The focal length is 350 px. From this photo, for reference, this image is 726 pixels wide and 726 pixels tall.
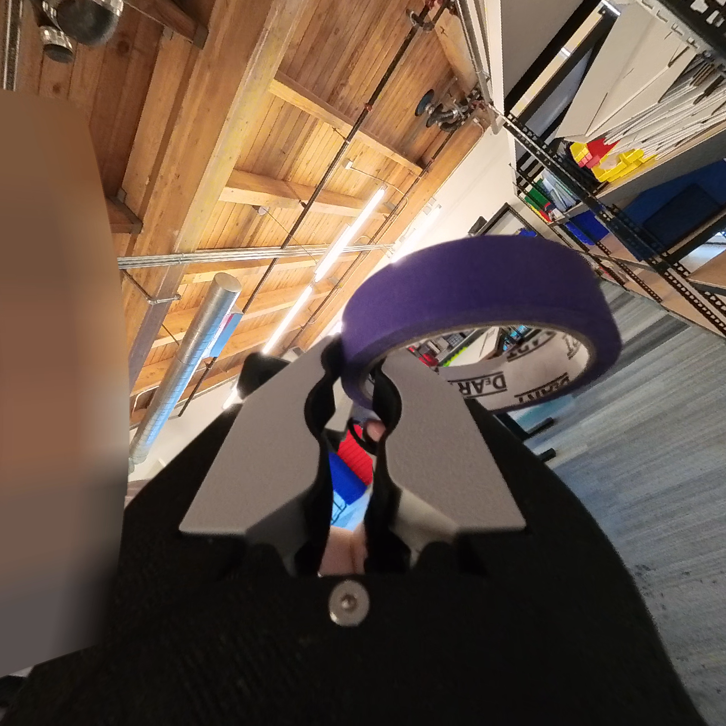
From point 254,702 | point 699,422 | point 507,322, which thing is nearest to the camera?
point 254,702

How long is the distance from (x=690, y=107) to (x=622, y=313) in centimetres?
372.7

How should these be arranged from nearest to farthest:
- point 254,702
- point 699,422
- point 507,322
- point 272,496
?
point 254,702 → point 272,496 → point 507,322 → point 699,422

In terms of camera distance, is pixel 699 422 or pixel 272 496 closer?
pixel 272 496

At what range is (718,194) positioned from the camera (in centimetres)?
181.8

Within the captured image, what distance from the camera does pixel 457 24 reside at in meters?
3.284

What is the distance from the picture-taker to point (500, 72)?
1184 mm

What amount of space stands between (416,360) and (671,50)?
3.129 ft

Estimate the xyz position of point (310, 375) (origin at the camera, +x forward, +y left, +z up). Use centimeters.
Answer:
(10.5, 1.6, -0.4)

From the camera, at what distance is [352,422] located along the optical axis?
23.6 cm

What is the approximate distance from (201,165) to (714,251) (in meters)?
3.722

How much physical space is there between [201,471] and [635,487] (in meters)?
2.251

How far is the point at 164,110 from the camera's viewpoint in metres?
2.039

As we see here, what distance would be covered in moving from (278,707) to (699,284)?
199.4 centimetres

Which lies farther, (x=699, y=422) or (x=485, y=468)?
(x=699, y=422)

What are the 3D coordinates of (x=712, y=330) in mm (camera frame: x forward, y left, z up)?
(2155, -2105, 199)

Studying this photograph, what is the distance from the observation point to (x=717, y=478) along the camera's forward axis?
1481 mm

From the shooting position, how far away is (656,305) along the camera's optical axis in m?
3.213

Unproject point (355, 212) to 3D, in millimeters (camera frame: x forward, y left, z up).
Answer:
(4941, 128, 2150)

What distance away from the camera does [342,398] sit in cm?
19.8

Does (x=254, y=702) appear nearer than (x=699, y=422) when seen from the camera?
Yes

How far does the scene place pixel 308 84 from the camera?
9.580 ft

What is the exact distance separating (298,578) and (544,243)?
0.102 m
